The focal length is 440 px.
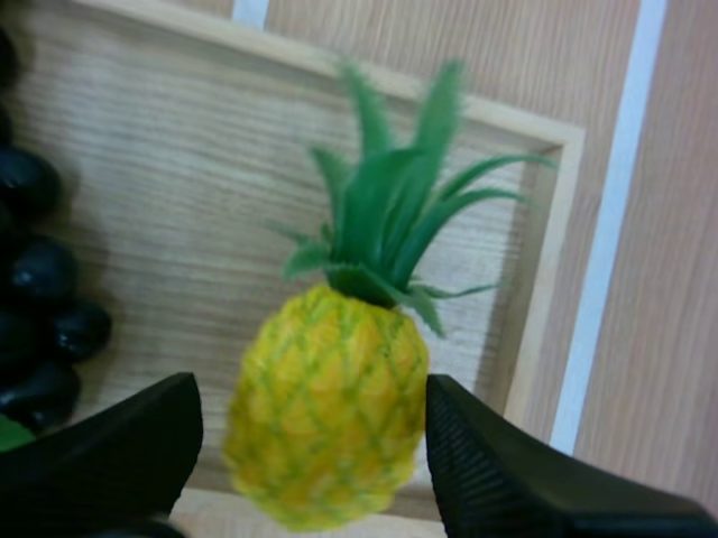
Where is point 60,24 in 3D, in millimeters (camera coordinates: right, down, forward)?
(-101, -84, 145)

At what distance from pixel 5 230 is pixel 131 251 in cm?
3.9

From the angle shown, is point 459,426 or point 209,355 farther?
point 209,355

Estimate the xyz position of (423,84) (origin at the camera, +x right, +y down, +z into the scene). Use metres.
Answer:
(0.021, -0.065, 0.149)

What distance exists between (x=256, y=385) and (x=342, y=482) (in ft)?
0.108

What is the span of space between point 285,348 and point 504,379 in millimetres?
92

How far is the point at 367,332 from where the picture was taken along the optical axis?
0.369 feet

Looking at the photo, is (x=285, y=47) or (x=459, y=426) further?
(x=285, y=47)

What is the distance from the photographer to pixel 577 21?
0.182 metres

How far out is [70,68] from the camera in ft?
0.480

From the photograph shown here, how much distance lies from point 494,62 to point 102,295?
0.575 feet

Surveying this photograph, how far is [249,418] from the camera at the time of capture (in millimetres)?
112

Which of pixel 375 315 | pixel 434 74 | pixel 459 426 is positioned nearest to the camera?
pixel 459 426

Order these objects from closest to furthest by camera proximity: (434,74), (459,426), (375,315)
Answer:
(459,426) → (375,315) → (434,74)

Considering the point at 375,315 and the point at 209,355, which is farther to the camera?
the point at 209,355

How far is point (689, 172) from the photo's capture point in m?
0.193

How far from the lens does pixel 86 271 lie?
150mm

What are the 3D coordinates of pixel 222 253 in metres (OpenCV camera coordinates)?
(-0.050, -0.007, 0.157)

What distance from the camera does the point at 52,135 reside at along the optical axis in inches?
5.76

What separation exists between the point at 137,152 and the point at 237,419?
0.099m

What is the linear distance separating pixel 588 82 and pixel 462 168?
73 millimetres

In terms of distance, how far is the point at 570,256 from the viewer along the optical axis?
18.7 centimetres

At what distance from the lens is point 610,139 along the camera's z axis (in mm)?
187
